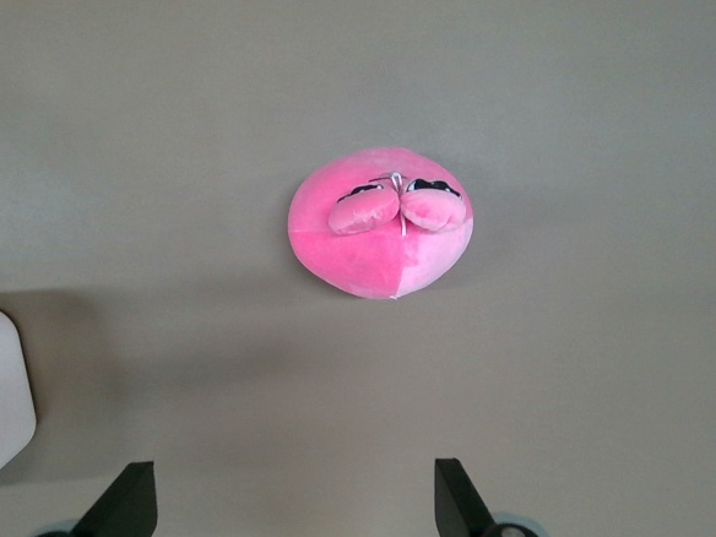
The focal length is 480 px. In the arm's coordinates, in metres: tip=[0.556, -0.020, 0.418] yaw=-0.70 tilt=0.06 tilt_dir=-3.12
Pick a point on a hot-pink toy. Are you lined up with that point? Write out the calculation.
Hot-pink toy: pixel (381, 220)
Spot straight below the gripper: (330, 290)
Error right in the image ≈ 0.048 m
Error up in the image ≈ 0.085 m
Image right, in the arm's axes = (cos(yaw), sin(yaw)) = (cos(-0.70), sin(-0.70)) = (0.765, -0.644)
Image up, in the arm's axes = (-sin(yaw), cos(yaw)) = (0.644, 0.765)
Move = error right · image right + error up · image up = 0.048 · (0.765, -0.644) + 0.085 · (0.644, 0.765) = (0.091, 0.034) m
New position = tip + move = (0.556, -0.020) + (0.091, 0.034) = (0.647, 0.014) m
Length of the move = √(0.091² + 0.034²) = 0.097 m
Lined up (within 0.02 m)? 0.097 ≥ 0.02, so no
